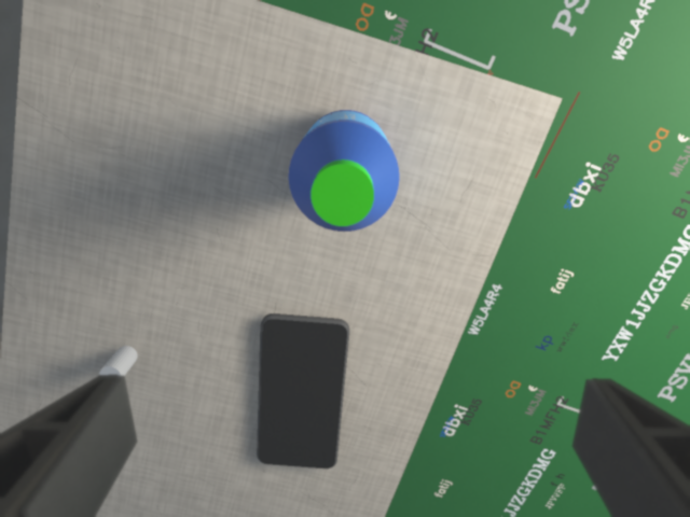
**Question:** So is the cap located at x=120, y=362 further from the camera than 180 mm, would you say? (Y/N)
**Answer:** Y

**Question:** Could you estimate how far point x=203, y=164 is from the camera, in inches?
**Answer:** 14.5 in

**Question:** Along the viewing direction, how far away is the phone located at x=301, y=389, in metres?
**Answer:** 0.425 m

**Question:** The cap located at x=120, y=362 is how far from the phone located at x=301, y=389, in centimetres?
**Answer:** 14.7 cm

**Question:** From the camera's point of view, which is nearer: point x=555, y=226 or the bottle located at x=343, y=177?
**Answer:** the bottle located at x=343, y=177

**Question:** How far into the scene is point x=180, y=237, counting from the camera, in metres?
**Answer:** 0.388 m

